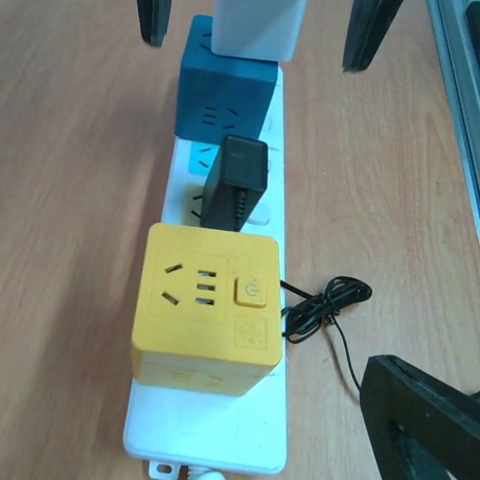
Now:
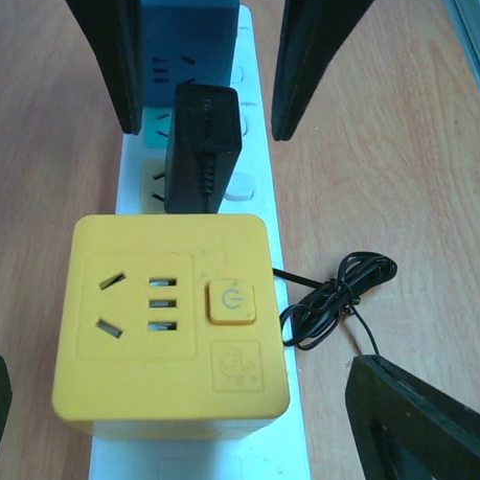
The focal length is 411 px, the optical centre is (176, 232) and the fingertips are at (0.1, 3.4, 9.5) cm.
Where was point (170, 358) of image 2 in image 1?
[208, 321]
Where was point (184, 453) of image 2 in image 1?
[199, 400]
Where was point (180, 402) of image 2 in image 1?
[212, 348]
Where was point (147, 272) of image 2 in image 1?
[197, 266]
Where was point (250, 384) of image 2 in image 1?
[257, 344]
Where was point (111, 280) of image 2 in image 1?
[172, 268]
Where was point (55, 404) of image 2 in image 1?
[134, 340]
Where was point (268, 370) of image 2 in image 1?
[270, 337]
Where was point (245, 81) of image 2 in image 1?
[272, 129]
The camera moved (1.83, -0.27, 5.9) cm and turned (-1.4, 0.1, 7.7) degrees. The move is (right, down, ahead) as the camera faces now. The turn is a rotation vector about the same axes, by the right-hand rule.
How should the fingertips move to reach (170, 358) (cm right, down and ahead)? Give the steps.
Same point in image 1: (208, 321)
Lens distortion: small
Corrected for the turn = (208, 321) rotated by (1.4, -0.1, -7.7) degrees = (218, 306)
Disparity in y = 306 - 358 = -52 px
Pixels from centre = 306 - 232 = 74 px
Depth = (focal length * move down - pixels from centre * move ahead) / disparity = (411 * (-0.27) - 74 * 5.9) / (-52) = (-110.97 - 436.6) / (-52) = -547.57 / (-52) = 10.5 cm
Right of the camera = (x - centre x) * depth / focal length = (170 - 176) * 10.5 / 411 = -0.2 cm
Down from the camera = (y - centre y) * depth / focal length = (358 - 232) * 10.5 / 411 = 3.2 cm
Offset = (right, down, depth) - fingertips = (-0.2, 3.2, 10.5) - (0.1, 3.4, 9.5) = (-0.3, -0.2, 1.0) cm
Would the fingertips close on that exact spot? maybe
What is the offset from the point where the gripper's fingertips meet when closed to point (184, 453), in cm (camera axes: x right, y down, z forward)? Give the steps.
Same point in image 1: (199, 400)
Lens distortion: small
Corrected for the turn = (199, 400) rotated by (1.4, -0.1, -7.7) degrees = (219, 384)
Disparity in y = 384 - 453 = -69 px
Pixels from centre = 384 - 232 = 152 px
Depth = (focal length * move down - pixels from centre * move ahead) / disparity = (411 * (-0.27) - 152 * 5.9) / (-69) = (-110.97 - 896.8) / (-69) = -1007.77 / (-69) = 14.6 cm
Right of the camera = (x - centre x) * depth / focal length = (184 - 176) * 14.6 / 411 = 0.3 cm
Down from the camera = (y - centre y) * depth / focal length = (453 - 232) * 14.6 / 411 = 7.9 cm
Offset = (right, down, depth) - fingertips = (0.3, 7.9, 14.6) - (0.1, 3.4, 9.5) = (0.2, 4.5, 5.1) cm
Would the fingertips close on that exact spot? no
